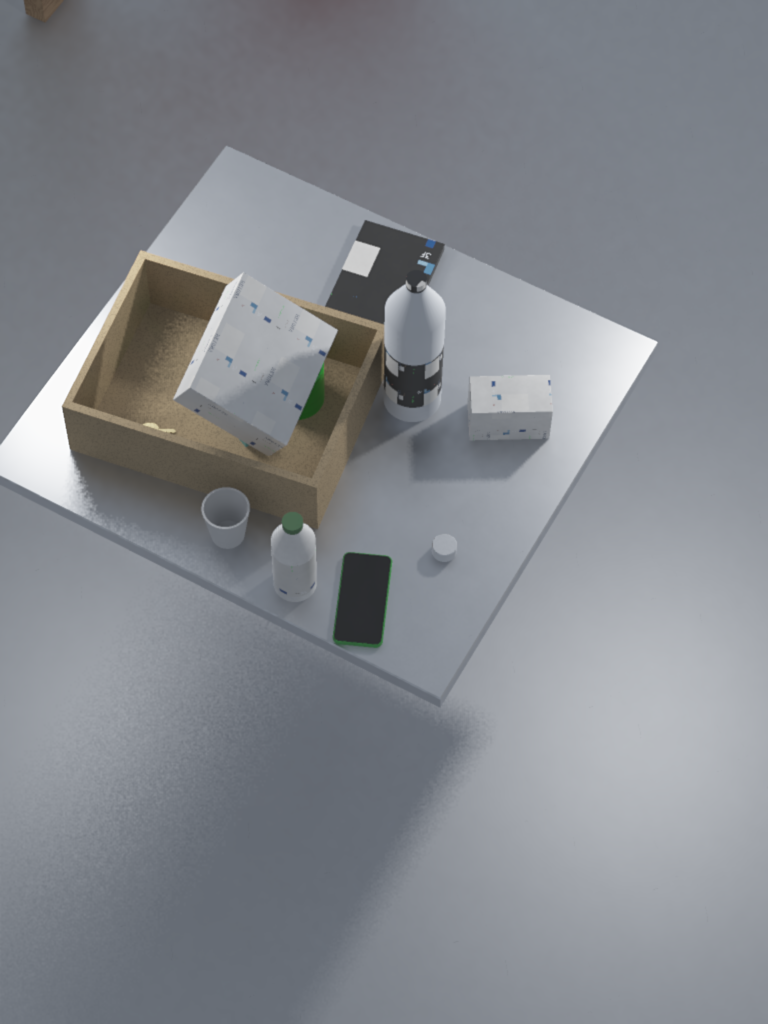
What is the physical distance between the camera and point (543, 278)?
4.843 meters

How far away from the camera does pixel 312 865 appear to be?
4223 millimetres

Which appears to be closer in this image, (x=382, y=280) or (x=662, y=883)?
(x=382, y=280)

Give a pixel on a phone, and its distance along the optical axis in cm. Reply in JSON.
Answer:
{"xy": [362, 599], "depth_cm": 362.0}

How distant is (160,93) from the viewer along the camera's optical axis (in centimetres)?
506.5

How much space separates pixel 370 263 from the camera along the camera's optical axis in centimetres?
391.4

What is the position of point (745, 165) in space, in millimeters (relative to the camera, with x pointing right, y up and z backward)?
(722, 692, -4987)

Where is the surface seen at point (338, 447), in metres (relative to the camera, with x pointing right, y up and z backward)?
(-0.066, 0.094, -3.647)

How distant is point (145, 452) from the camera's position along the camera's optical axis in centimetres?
367.7

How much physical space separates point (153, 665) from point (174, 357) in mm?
773

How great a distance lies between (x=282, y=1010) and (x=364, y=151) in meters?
1.788

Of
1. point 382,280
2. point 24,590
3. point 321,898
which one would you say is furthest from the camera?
point 24,590

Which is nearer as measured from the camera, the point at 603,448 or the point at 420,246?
the point at 420,246

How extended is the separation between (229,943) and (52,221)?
154.1cm

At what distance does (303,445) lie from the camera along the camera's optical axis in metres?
3.757

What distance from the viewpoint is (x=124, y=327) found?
12.444ft

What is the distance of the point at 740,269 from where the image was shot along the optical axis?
4858 millimetres

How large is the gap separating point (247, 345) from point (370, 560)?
14.23 inches

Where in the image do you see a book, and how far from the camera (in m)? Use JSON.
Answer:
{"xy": [381, 269], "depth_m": 3.909}
